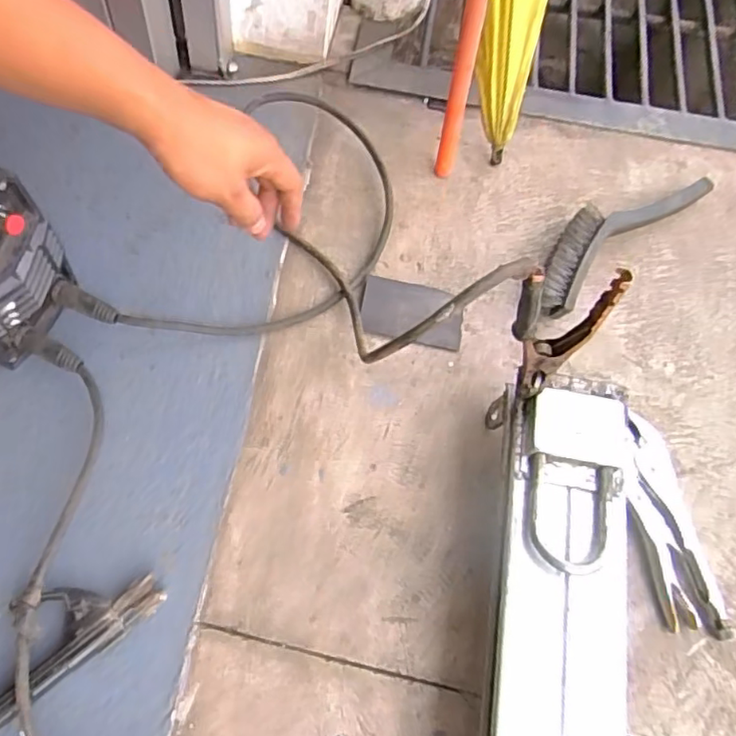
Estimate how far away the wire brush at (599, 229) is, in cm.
67.6
